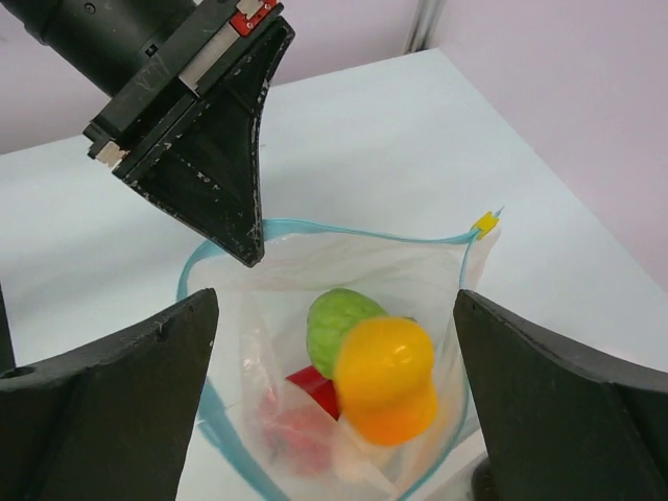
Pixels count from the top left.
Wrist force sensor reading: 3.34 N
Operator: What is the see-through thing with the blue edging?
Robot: It is an open clear plastic bag with a zip-style top.
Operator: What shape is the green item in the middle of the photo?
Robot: Rounded
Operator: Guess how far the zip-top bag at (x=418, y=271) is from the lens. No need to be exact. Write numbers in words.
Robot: Forty-nine centimetres
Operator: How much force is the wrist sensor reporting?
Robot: 3.34 N
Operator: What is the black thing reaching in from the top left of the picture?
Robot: It looks like part of a robot arm, with a black pointed tip.
